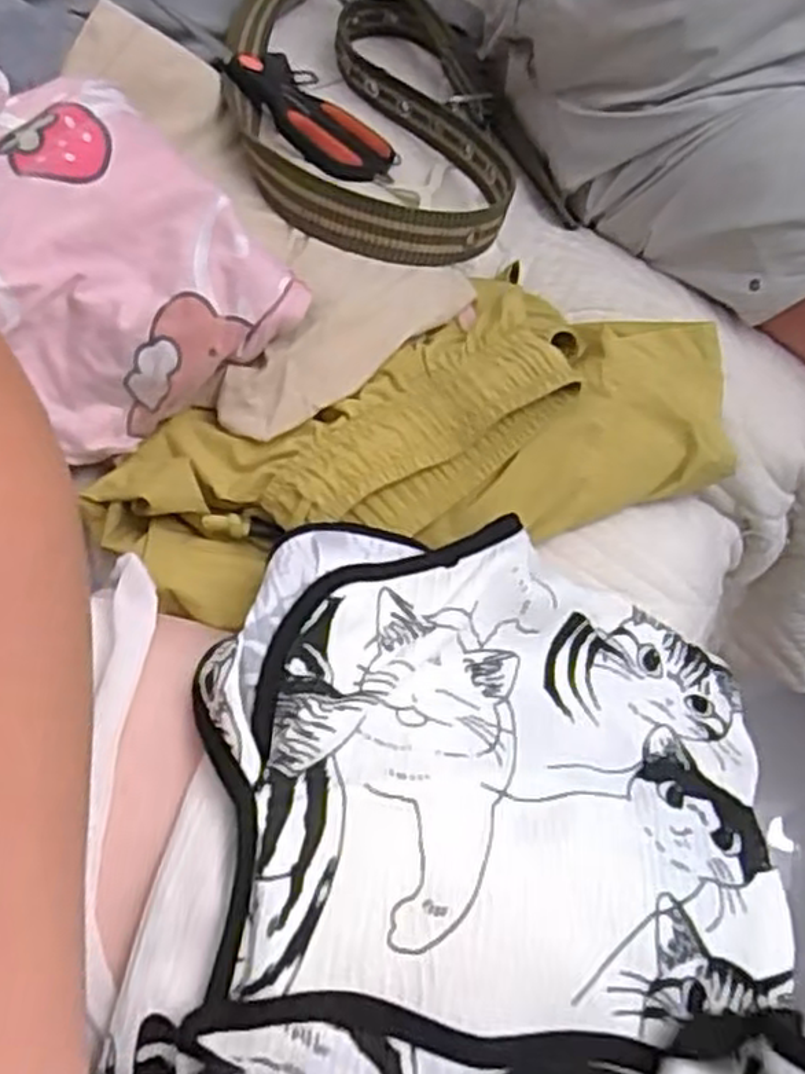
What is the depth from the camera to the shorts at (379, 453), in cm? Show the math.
Edge pixels: (89, 531), (718, 338)
Actual span parallel to the image plane ≈ 35.1 cm
Apparent span = sqrt((718 - 89)^2 + (531 - 338)^2) = 658 px
Focal length ≈ 930 px
Depth = focal length * actual span / apparent span = 930 * 35.1 / 658 = 49.6 cm
